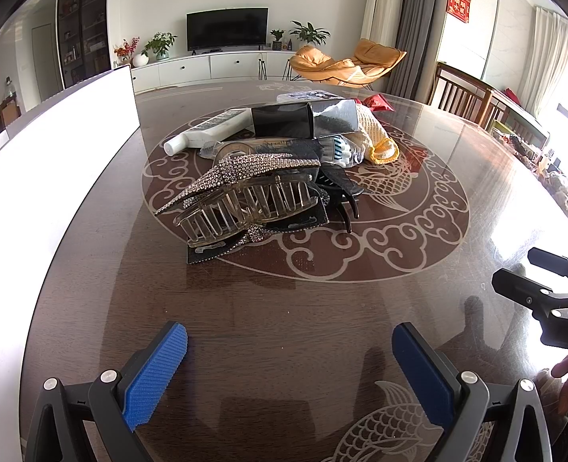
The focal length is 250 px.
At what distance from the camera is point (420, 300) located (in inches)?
5.19

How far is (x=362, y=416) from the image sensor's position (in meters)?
0.09

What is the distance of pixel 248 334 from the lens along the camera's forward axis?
114 mm

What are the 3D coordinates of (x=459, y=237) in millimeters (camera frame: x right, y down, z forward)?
(159, 3, 176)

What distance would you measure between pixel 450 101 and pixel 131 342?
2.82 meters

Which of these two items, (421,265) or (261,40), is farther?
(261,40)

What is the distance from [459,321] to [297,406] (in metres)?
0.12

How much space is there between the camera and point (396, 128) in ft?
1.08

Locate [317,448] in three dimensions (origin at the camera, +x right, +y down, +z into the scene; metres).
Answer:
(0.014, 0.099, 0.075)

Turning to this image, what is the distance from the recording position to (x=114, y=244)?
0.14m

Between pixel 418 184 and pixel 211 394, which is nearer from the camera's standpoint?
pixel 211 394

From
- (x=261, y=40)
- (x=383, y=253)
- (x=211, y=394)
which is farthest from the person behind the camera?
(x=261, y=40)

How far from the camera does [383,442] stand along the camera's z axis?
0.243 ft

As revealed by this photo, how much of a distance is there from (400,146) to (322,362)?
288 millimetres

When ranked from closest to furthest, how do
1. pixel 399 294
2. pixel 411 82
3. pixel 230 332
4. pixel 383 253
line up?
pixel 230 332 < pixel 399 294 < pixel 383 253 < pixel 411 82

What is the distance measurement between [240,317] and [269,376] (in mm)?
35

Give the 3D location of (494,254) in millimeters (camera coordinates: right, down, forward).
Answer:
(204, 19, 166)

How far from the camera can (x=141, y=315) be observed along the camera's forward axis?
0.11 meters

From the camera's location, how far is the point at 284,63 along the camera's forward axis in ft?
8.21

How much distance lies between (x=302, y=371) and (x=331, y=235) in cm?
9.3

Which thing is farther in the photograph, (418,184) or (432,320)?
(418,184)

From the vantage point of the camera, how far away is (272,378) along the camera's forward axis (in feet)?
0.33

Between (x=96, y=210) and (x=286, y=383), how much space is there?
0.21 metres
